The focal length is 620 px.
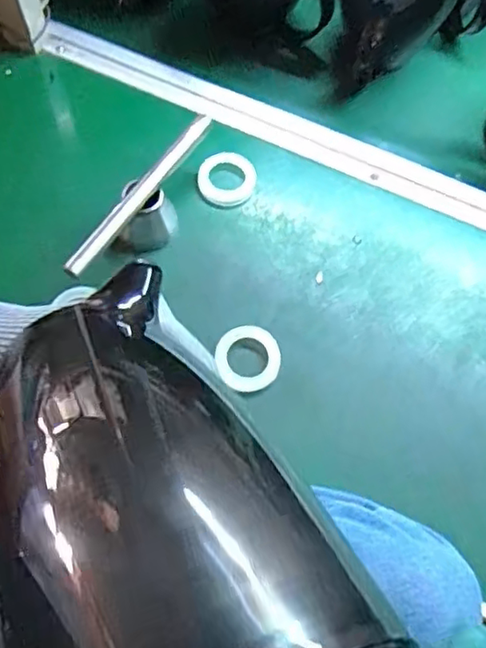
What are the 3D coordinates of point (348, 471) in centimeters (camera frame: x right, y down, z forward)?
(8.8, 11.9, 53.6)

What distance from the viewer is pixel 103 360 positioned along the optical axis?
0.951 ft

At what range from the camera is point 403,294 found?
600 millimetres

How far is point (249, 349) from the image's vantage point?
0.562 m

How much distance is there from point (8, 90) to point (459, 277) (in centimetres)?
51.4

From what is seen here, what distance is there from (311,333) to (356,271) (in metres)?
0.083

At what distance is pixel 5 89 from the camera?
25.45 inches

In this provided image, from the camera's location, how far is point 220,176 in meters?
0.615

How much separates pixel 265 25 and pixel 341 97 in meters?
0.131

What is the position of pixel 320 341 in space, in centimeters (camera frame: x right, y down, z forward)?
(7.1, 1.3, 57.8)

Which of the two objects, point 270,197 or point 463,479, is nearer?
point 463,479

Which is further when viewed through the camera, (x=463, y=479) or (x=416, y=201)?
(x=416, y=201)

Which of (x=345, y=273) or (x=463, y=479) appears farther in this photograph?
(x=345, y=273)

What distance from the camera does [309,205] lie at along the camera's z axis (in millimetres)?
620

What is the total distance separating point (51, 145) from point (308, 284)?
1.025 feet

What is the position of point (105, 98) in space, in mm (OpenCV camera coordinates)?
(-148, -244, 638)

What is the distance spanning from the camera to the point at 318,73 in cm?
68.4

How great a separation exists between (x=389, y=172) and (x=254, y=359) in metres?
0.257

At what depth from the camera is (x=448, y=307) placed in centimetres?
59.8

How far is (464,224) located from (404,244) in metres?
0.072

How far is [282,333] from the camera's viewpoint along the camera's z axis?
574 millimetres
